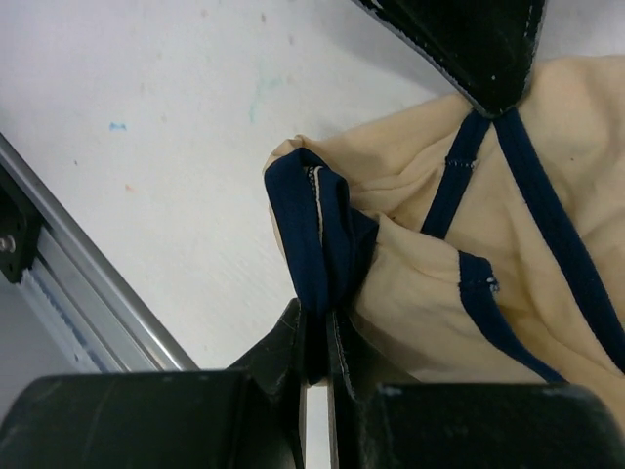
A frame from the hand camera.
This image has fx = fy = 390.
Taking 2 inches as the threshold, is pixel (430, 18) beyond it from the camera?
Yes.
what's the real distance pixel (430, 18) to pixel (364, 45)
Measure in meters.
Close to 0.049 meters.
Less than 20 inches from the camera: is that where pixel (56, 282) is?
Yes.
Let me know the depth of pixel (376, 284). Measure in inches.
Approximately 4.9 inches.
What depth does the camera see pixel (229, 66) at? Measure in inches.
The depth is 6.9 inches.
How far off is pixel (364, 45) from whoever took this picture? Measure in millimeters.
Maybe 142 millimeters.
